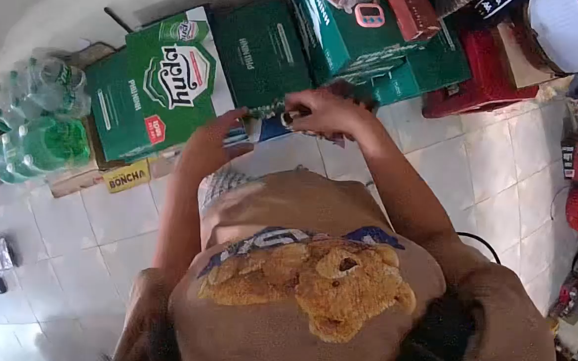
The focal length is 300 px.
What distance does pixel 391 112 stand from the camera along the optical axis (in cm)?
144.6

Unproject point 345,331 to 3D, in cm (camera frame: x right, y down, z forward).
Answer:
(3.7, 9.8, 17.8)

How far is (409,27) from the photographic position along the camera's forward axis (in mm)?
593

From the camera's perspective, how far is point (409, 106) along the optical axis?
4.729 feet

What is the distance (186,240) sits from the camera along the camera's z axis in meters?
0.40

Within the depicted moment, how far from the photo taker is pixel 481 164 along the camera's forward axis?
143.1 centimetres

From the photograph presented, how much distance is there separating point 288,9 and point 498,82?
723 millimetres

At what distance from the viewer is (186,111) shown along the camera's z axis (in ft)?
3.00

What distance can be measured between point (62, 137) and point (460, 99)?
1.34 m

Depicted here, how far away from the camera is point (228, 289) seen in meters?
0.21

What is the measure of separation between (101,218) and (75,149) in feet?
1.88

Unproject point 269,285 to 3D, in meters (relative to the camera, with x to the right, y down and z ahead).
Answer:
(-0.014, 0.077, 0.214)

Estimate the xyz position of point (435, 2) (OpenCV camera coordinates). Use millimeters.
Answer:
(482, -569, 769)

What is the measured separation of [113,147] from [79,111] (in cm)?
20.4

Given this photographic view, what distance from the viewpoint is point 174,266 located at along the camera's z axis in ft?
1.25

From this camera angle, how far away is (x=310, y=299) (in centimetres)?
20.0
